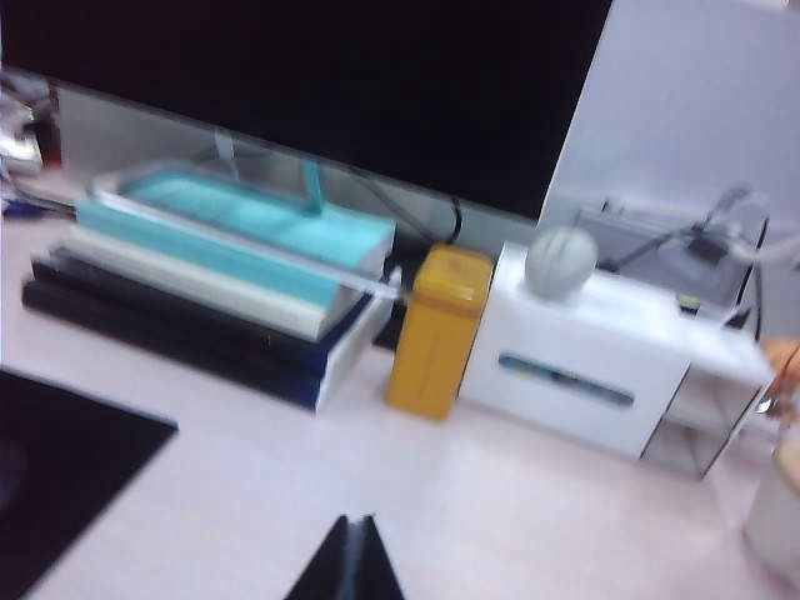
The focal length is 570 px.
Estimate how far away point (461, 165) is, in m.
0.475
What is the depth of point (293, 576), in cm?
34.3
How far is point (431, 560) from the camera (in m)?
0.375
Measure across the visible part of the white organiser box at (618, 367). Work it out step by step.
Actual span ≈ 16.5 cm
Edges: (594, 443), (646, 285)
Span in the image = √((646 - 594)² + (443 - 285)²) = 166 px
